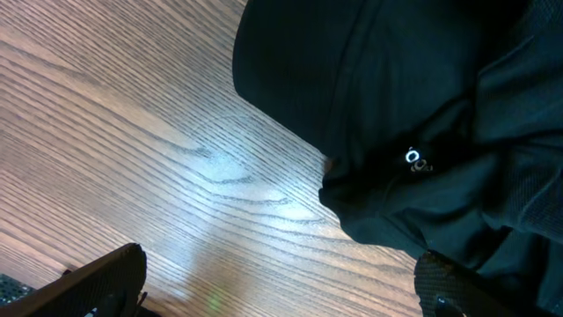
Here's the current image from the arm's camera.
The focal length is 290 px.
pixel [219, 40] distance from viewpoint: 16.4cm
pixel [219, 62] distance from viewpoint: 17.0cm
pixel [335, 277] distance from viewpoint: 23.6cm
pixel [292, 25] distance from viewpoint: 13.8cm
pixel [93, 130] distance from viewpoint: 20.4cm
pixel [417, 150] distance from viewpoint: 15.7cm
